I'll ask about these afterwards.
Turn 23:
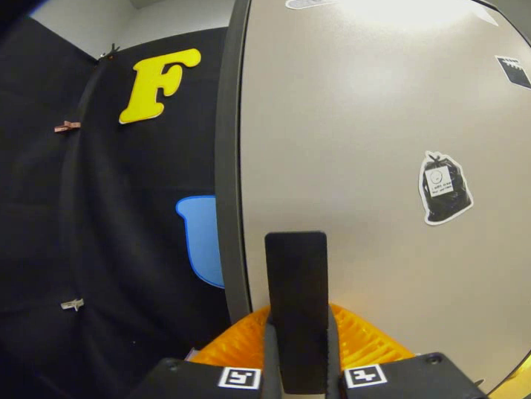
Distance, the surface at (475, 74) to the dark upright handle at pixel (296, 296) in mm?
241 millimetres

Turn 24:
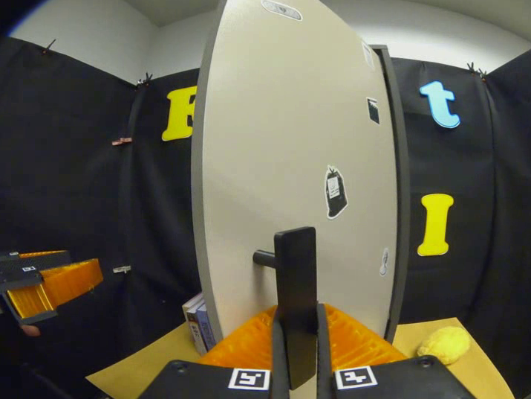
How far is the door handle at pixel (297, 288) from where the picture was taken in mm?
131 millimetres

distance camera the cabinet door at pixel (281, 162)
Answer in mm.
177 millimetres

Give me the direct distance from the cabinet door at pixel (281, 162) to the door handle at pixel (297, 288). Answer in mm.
103 millimetres

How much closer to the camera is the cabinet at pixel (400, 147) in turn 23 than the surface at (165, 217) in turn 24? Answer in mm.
720 millimetres

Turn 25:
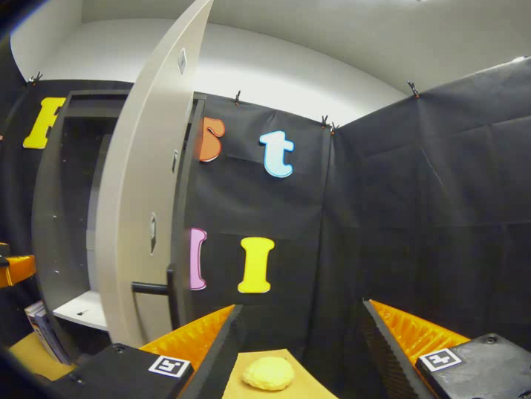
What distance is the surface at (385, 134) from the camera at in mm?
861 millimetres

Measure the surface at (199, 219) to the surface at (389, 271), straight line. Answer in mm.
801 millimetres

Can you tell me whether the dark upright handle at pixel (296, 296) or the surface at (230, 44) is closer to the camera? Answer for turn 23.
The dark upright handle at pixel (296, 296)

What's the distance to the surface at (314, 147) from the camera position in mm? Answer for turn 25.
1251 millimetres

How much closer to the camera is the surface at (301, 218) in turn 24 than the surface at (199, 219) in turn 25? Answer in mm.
809 millimetres

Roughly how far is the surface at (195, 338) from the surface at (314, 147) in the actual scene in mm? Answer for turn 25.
1257 millimetres

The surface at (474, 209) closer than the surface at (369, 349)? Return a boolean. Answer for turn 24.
False

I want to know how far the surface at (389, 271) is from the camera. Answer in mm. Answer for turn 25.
738 millimetres

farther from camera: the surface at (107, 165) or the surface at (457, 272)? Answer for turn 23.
The surface at (107, 165)

